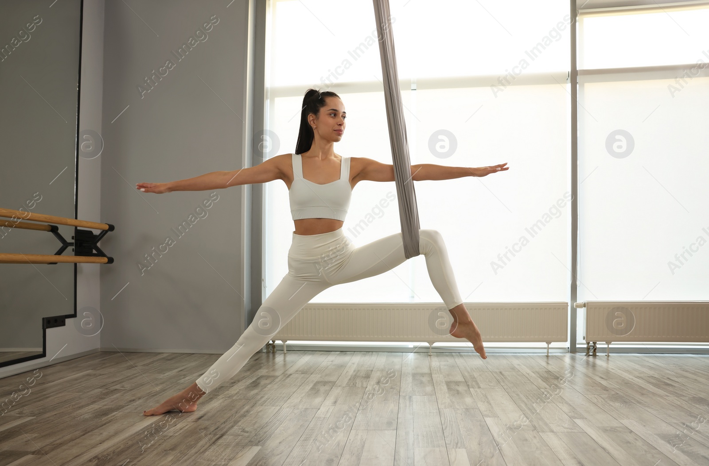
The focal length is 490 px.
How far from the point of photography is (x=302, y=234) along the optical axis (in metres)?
2.33

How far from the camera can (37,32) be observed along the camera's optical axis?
368 cm

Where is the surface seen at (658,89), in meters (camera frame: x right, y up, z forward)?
(2.66, 1.26, 4.27)

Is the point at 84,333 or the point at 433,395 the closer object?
the point at 433,395

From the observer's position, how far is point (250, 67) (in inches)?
175

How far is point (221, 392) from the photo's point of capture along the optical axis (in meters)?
2.85

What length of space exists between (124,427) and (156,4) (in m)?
3.84

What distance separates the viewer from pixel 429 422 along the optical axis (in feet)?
7.38

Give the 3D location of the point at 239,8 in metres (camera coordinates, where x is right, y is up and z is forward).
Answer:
(-1.03, 2.03, 4.39)

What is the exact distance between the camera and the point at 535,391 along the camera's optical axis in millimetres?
2836

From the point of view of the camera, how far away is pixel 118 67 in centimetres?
450

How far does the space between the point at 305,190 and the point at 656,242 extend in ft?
11.3

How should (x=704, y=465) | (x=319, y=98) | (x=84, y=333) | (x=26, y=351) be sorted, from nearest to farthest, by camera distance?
(x=704, y=465), (x=319, y=98), (x=26, y=351), (x=84, y=333)

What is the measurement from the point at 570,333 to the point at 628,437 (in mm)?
2329

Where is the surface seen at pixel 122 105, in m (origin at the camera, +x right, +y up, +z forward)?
(-2.12, 1.17, 4.47)

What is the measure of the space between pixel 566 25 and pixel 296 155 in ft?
10.6

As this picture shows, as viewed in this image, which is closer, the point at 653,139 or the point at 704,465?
the point at 704,465

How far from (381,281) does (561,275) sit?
1.56 metres

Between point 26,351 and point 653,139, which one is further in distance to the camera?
point 653,139

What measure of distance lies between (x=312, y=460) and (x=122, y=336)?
3223 mm

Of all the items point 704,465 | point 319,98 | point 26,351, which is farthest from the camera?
point 26,351

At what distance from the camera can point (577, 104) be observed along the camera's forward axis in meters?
4.32

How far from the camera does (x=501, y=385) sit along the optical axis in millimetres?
3008
